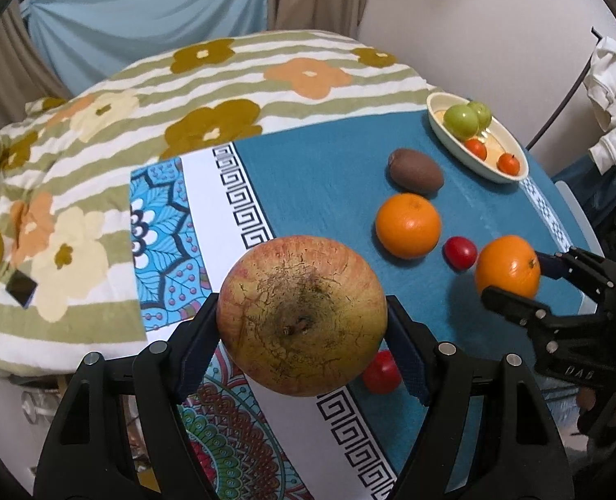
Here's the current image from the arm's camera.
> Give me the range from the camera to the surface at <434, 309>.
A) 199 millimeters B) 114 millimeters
A
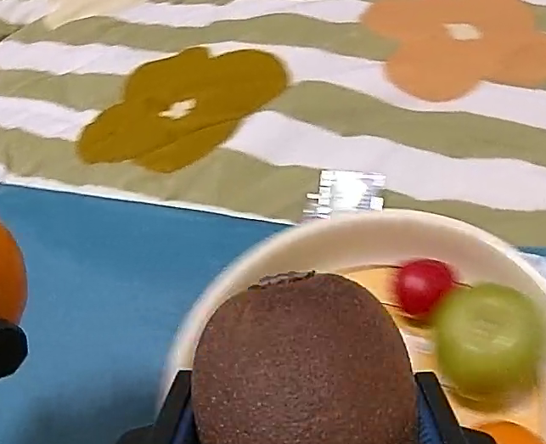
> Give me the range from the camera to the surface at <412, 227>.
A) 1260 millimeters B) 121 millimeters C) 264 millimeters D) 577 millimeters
C
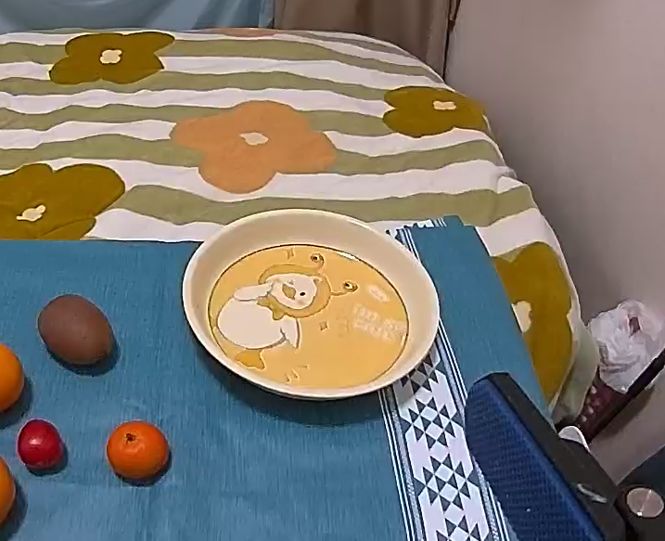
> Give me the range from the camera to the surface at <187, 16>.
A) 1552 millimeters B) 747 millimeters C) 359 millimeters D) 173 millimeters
A
